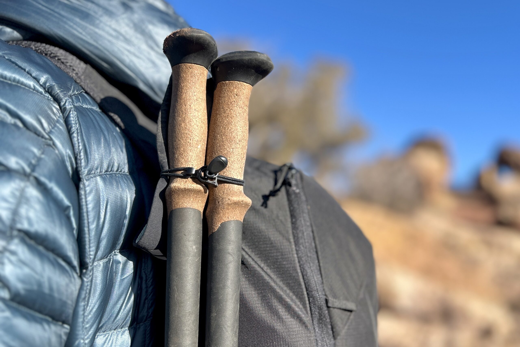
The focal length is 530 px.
farther object (the spot at pixel 18,176 | the rubber pole cap seen at 242,67): the rubber pole cap seen at 242,67
the cork grip seen at 230,148 distance from lens: 45.2cm
the spot at pixel 111,48 camera depth: 49.9cm
the spot at pixel 206,66 depth estimate: 45.2cm
Euclidean the cork grip seen at 230,148–the rubber pole cap seen at 242,67: 7.0cm
the spot at pixel 292,287 z-depth: 48.0cm
